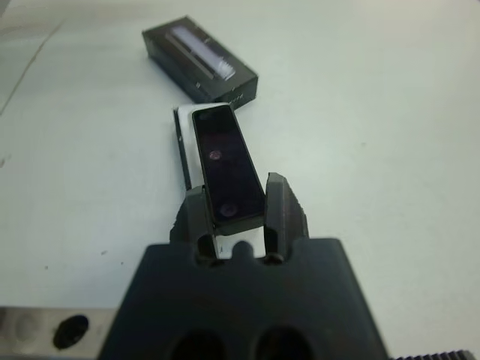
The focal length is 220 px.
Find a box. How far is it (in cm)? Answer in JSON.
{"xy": [208, 73], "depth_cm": 19.1}
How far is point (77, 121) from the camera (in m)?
0.185
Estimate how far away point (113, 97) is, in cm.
20.0
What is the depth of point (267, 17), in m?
0.284
